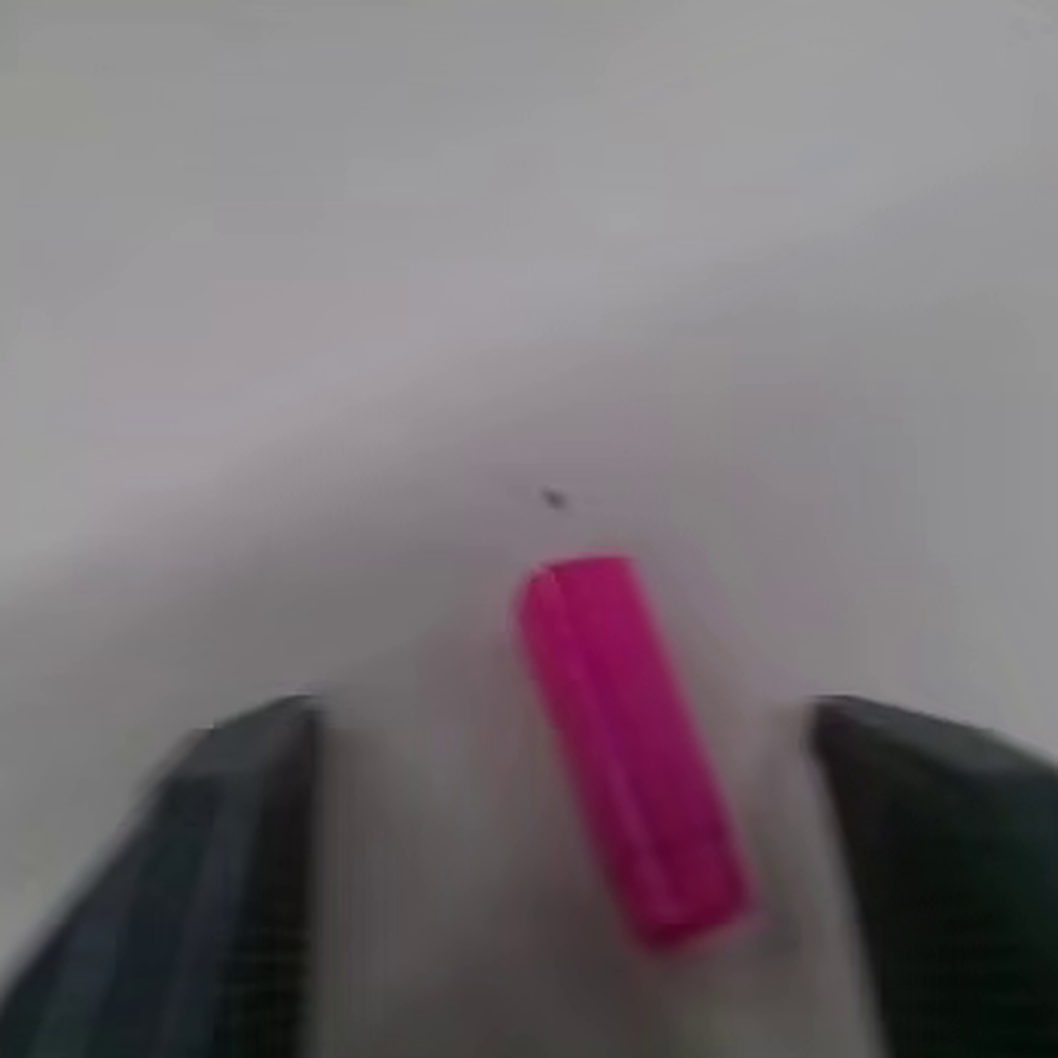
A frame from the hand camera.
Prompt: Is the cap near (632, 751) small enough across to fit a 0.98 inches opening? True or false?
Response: true

